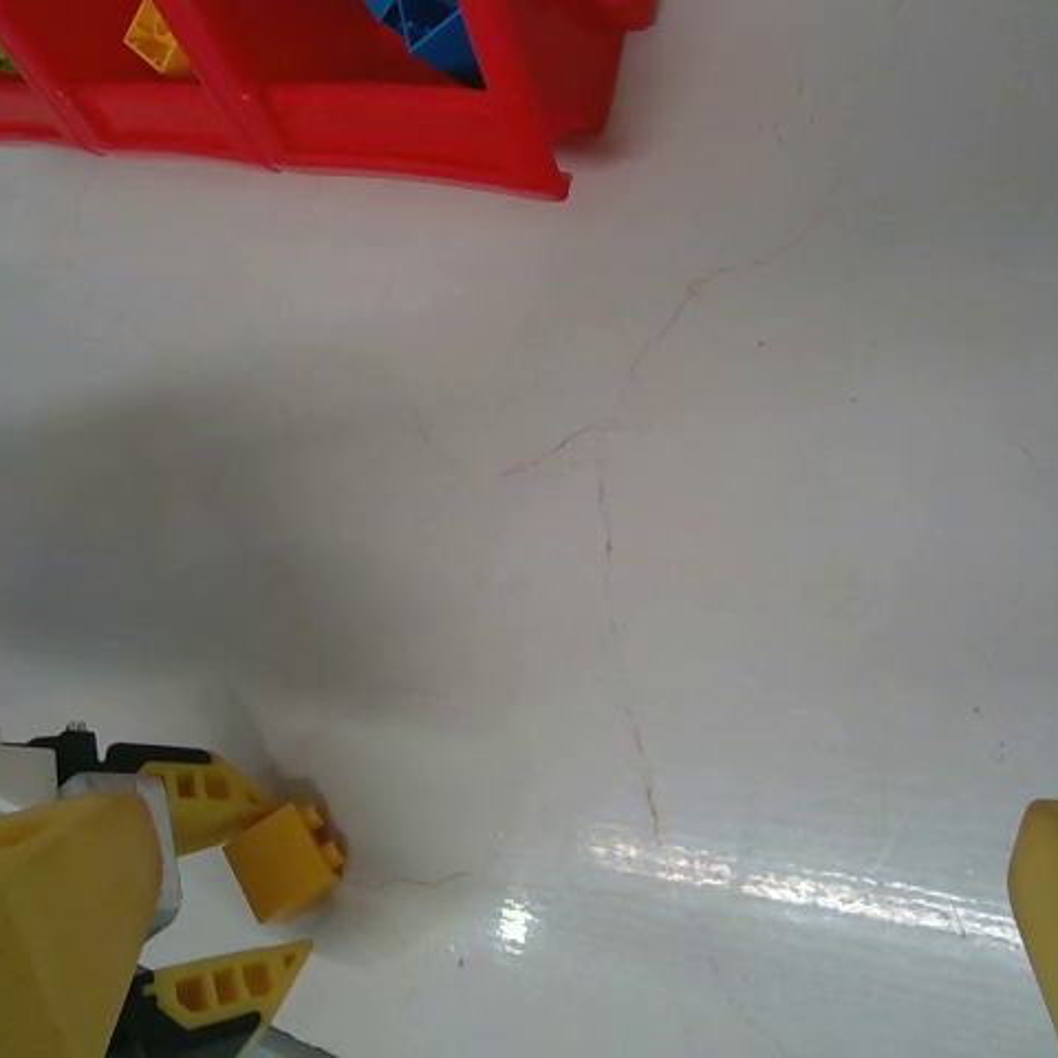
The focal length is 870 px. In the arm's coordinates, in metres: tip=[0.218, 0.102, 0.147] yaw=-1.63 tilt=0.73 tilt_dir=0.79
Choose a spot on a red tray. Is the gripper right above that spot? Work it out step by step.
Red tray: pixel (314, 122)
Spot straight below the gripper: (899, 664)
Gap right in the image ≈ -0.163 m
Gap up in the image ≈ 0.155 m
Image right, in the arm's axes = (cos(yaw), sin(yaw)) = (cos(-1.63), sin(-1.63)) = (-0.059, -0.998)
Image up, in the arm's axes = (-sin(yaw), cos(yaw)) = (0.998, -0.059)
Move = gap right · image right + gap up · image up = -0.163 · (-0.059, -0.998) + 0.155 · (0.998, -0.059) = (0.164, 0.154) m
Goal = tip + move = (0.218, 0.102) + (0.164, 0.154) = (0.382, 0.256) m
Length of the move = √(0.164² + 0.154²) = 0.225 m
Lined up (within 0.02 m)? 0.225 ≥ 0.02, so no
